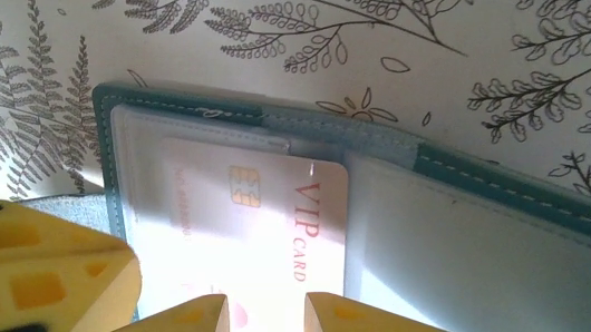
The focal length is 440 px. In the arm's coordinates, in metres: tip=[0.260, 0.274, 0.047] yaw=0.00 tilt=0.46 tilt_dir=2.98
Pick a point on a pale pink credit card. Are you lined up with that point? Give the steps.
Pale pink credit card: at (259, 203)
Going straight down, the gripper lands at: (309, 248)
Gap right in the picture ≈ -0.014 m
Gap up in the picture ≈ 0.010 m
Picture right, in the arm's axes = (cos(yaw), sin(yaw)) = (cos(0.00), sin(0.00)) = (1.000, 0.000)
Picture up, in the arm's axes = (-sin(yaw), cos(yaw)) = (0.000, 1.000)
Move = gap right * picture right + gap up * picture up = -0.014 * (1.000, 0.000) + 0.010 * (0.000, 1.000) = (-0.014, 0.010) m
Goal = tip + move = (0.260, 0.274) + (-0.014, 0.010) = (0.246, 0.284) m
Distance to move = sqrt((-0.014)^2 + 0.010^2) = 0.017 m
Lined up (within 0.02 m)? 0.017 < 0.02, so yes
